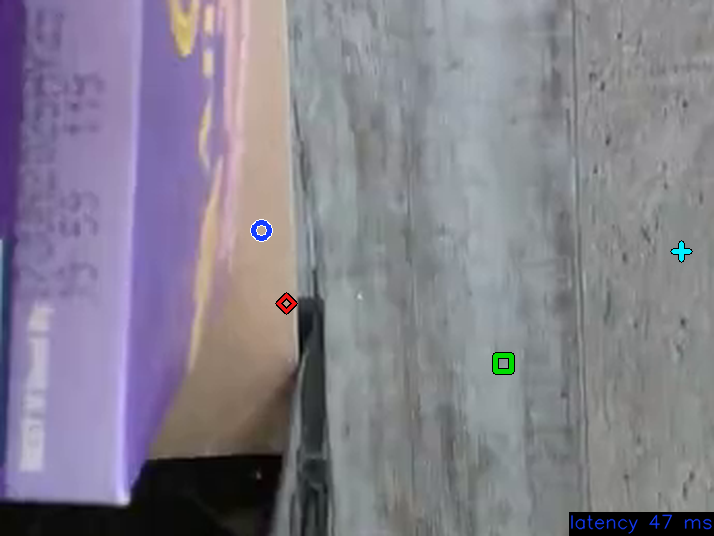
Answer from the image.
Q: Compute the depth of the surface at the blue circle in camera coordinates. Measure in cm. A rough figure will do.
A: The picture puts the surface at the blue circle at a depth of 33 cm.
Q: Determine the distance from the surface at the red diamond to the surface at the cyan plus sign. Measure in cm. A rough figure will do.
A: Measured point to point, the surface at the red diamond and the surface at the cyan plus sign are 14 cm apart.
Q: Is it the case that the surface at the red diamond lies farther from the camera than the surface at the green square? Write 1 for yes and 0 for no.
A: 0
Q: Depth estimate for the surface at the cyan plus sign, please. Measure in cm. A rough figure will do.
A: In this image, the depth of the surface at the cyan plus sign is roughly 41 cm.
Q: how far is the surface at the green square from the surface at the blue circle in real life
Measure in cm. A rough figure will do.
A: Measured point to point, the surface at the blue circle and the surface at the green square are 12 cm apart.
